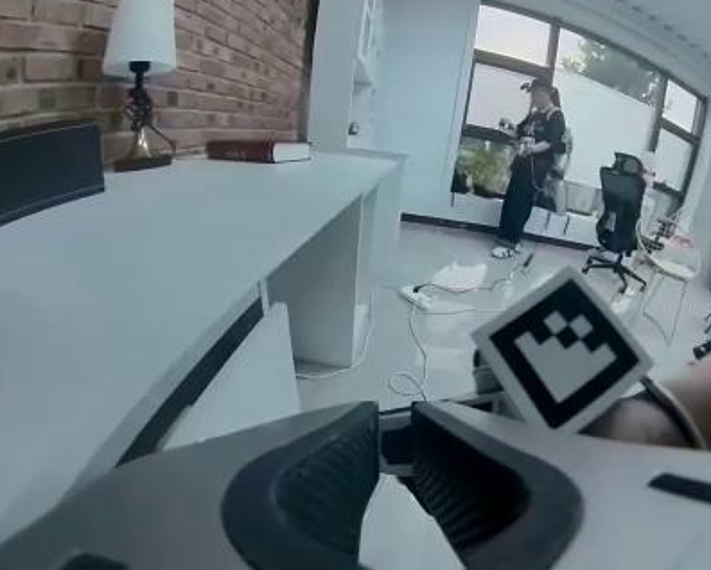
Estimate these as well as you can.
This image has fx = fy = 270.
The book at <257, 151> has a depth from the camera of 0.55 m.
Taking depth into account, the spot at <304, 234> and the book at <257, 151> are 0.47 m apart.
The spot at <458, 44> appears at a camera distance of 1.92 m.
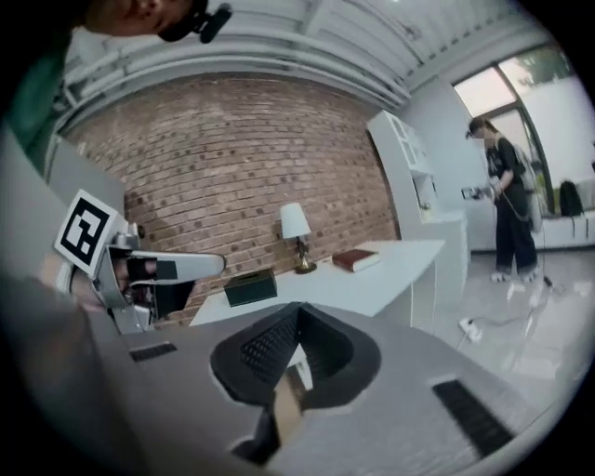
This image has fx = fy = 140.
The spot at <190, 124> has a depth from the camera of 0.66 m.
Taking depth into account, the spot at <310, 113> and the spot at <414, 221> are 1.38 m apart.
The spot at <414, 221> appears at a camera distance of 1.11 m.
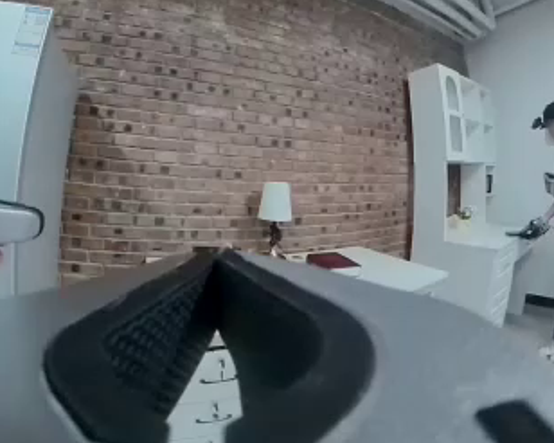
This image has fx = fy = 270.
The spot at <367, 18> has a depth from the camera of 1.63 m.
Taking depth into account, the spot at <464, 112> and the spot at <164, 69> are 2.09 m apart.
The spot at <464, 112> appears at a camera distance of 1.80 m.
